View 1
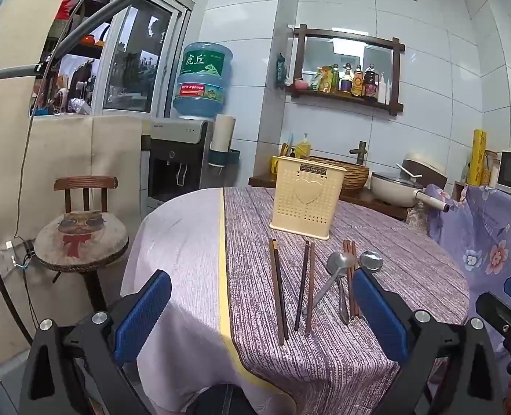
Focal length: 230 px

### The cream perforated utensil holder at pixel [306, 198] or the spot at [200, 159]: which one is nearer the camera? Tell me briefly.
Looks like the cream perforated utensil holder at pixel [306, 198].

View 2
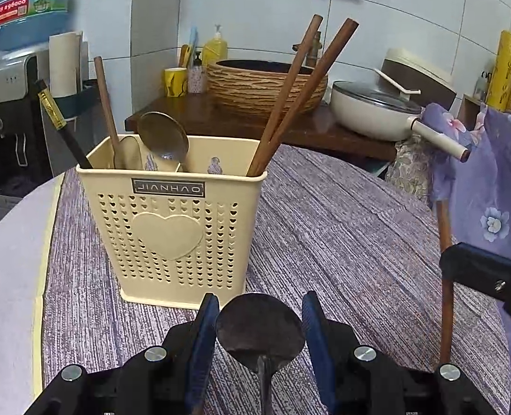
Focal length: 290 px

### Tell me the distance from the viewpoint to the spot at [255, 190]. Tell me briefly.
19.3 cm.

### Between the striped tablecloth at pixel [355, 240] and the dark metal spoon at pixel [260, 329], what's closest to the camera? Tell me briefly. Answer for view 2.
The dark metal spoon sits closer.

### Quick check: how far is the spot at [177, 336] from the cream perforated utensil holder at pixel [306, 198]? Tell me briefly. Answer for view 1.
Roughly 34.4 cm in a straight line.

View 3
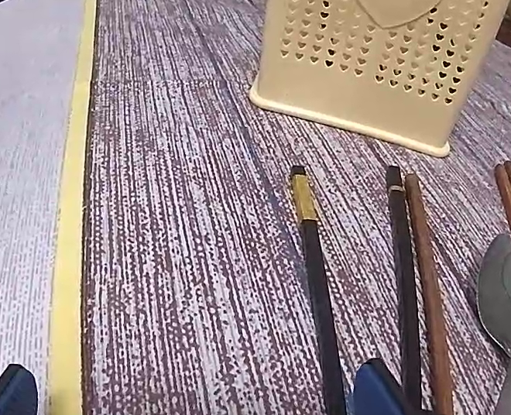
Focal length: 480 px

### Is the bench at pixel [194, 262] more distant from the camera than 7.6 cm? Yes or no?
Yes

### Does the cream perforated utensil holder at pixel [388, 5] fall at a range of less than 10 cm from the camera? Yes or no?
No

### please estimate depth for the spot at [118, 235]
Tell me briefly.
18.4 cm or so.

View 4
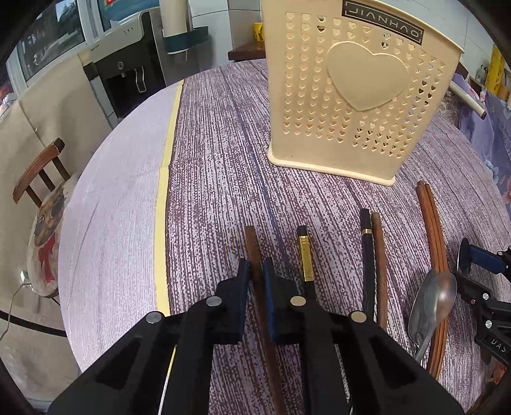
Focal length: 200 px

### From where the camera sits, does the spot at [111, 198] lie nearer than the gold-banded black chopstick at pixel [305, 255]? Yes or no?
No

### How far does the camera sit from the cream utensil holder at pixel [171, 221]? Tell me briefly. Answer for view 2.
I'd estimate 20.7 cm.

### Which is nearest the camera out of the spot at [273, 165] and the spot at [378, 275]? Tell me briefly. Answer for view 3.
Closer: the spot at [378, 275]

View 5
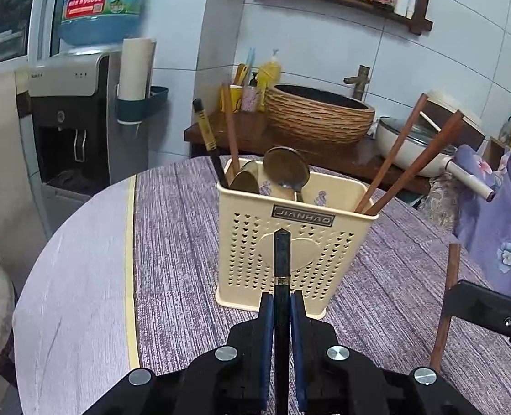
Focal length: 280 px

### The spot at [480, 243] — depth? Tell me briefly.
The camera is 67.7 cm from the spot at [480, 243].

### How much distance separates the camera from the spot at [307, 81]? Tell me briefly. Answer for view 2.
Around 15.6 cm.

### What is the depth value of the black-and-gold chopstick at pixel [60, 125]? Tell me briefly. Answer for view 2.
It's 16.3 cm away.

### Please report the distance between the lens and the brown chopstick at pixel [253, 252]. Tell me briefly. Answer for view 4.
Estimated at 13.1 cm.

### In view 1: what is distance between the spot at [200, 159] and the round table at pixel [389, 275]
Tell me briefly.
Just about 84.9 cm.

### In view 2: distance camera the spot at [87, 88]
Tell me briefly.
It's roughly 62.7 cm from the lens.

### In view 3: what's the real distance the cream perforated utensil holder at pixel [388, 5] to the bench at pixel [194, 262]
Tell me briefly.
16.9 cm or so.

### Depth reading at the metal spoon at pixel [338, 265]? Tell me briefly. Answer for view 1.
Its depth is about 32.6 cm.

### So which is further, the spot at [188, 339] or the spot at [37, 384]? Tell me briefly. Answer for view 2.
Looks like the spot at [37, 384].

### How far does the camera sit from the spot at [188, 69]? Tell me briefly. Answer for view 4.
Estimated at 56.4 cm.

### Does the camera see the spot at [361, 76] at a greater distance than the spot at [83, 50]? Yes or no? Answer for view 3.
No

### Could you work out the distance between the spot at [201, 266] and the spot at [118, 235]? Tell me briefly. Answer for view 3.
3.6 cm or so.

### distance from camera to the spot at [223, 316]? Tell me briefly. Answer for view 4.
The depth is 7.0 cm.

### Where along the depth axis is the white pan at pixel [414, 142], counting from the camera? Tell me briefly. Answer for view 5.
70.8 cm, roughly.

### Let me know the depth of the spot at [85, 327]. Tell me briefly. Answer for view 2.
About 23.2 cm.

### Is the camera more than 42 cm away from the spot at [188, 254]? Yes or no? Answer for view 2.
No

